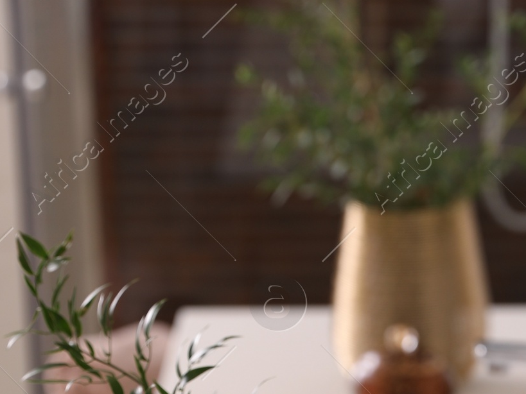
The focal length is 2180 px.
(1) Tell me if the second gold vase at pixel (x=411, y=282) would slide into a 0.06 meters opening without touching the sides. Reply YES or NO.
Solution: NO
